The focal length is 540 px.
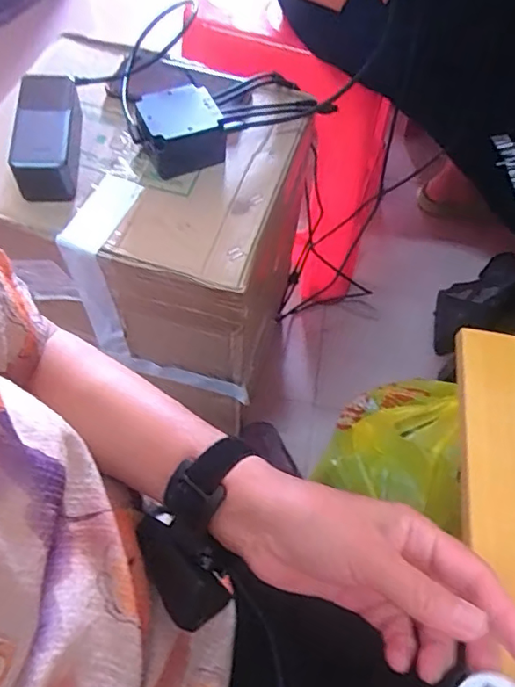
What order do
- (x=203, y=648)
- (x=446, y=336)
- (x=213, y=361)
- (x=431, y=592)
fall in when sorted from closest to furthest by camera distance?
(x=431, y=592) < (x=203, y=648) < (x=213, y=361) < (x=446, y=336)

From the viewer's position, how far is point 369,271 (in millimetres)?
1093

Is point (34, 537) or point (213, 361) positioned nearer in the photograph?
point (34, 537)

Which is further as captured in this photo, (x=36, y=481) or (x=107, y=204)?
(x=107, y=204)

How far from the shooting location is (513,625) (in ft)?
0.844

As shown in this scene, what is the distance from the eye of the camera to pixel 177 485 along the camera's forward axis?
0.301 meters

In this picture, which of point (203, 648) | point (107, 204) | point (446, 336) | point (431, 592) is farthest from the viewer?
point (446, 336)

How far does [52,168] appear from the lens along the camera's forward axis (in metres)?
0.508

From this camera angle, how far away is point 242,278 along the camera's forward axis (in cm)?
51.3

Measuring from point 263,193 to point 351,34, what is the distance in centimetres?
23.6

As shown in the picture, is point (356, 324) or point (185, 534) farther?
point (356, 324)

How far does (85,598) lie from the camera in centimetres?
28.3

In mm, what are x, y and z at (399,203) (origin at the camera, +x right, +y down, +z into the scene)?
(307, -304, 1160)

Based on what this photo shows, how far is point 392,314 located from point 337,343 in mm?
124

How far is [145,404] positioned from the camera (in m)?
0.344

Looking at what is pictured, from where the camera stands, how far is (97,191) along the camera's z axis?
55.0 centimetres

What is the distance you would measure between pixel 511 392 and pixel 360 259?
0.693 meters

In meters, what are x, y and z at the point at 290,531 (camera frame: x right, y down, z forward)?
(0.016, 0.094, 0.267)

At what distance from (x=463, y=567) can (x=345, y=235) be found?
2.457 feet

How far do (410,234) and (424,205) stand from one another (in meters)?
0.069

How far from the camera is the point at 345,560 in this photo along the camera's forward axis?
25.7 centimetres

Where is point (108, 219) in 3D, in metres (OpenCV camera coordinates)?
(-0.149, -0.124, 0.535)

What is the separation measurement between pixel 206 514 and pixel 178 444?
0.143 ft
